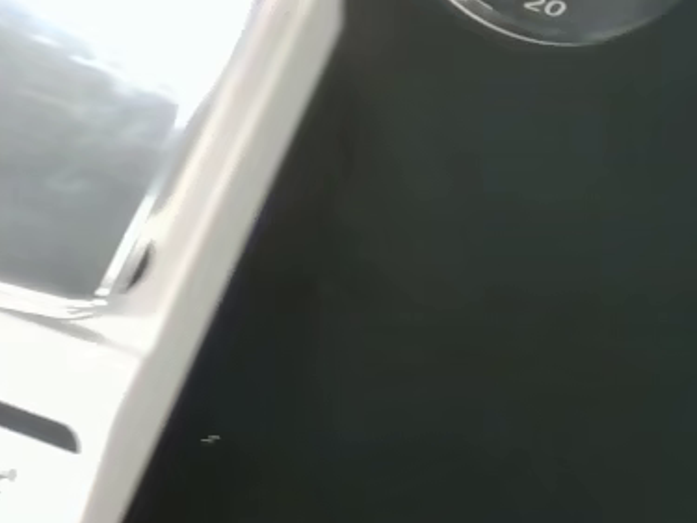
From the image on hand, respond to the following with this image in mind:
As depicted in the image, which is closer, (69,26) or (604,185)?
(69,26)

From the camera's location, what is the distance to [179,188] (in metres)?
0.297

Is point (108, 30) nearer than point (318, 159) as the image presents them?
Yes

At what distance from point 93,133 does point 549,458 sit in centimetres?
16.3

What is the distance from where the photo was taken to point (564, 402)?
349mm

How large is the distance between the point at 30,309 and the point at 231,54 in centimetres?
9.0

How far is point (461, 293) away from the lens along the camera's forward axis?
0.363m

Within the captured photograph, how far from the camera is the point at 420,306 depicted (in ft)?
1.182

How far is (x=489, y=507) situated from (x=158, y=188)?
0.135 meters

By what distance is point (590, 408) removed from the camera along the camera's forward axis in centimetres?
34.9

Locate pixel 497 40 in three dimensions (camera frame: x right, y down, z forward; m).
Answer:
(0.053, -0.079, 0.408)

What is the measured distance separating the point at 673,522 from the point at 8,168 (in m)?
0.213

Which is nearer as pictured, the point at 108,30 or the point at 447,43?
the point at 108,30

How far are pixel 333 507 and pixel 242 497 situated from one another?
0.087 ft

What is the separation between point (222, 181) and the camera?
1.034 ft

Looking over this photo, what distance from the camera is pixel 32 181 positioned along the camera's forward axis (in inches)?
11.38

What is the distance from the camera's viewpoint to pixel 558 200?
381 mm

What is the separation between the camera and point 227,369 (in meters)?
0.347

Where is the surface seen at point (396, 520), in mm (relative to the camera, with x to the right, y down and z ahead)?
(14, 76, 330)

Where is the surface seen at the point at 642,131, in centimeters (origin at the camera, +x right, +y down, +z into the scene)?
(10.2, -4.5, 39.5)

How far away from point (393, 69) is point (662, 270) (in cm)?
11.6
